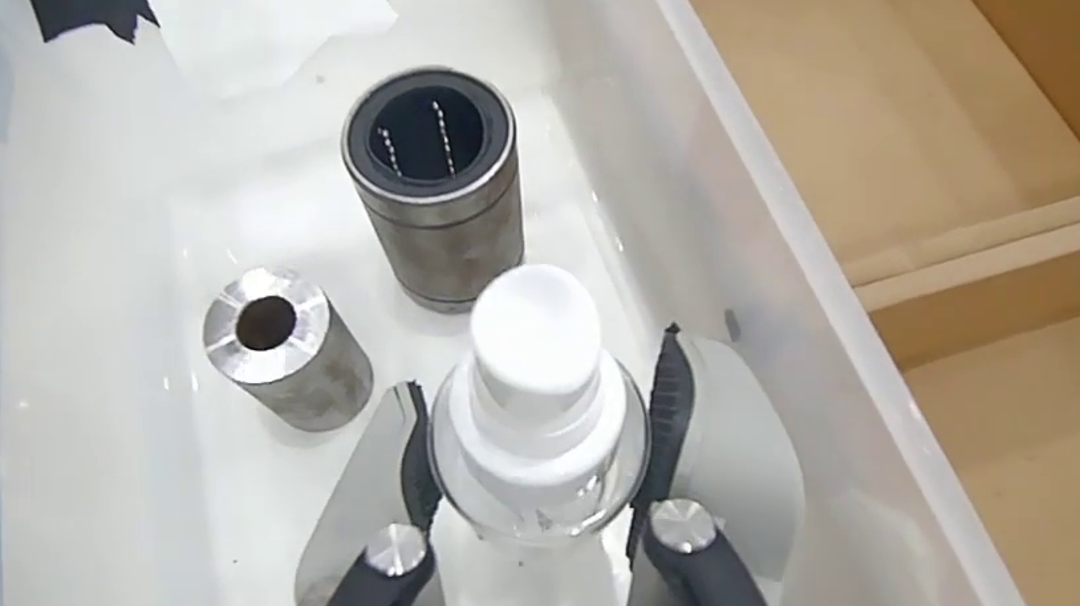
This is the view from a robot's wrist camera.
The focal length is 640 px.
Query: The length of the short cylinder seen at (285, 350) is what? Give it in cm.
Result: 5.8
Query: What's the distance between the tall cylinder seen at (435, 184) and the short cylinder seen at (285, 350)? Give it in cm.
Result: 6.4
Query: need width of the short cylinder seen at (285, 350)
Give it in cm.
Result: 3.5
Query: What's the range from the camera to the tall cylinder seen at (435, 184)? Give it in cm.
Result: 17.8
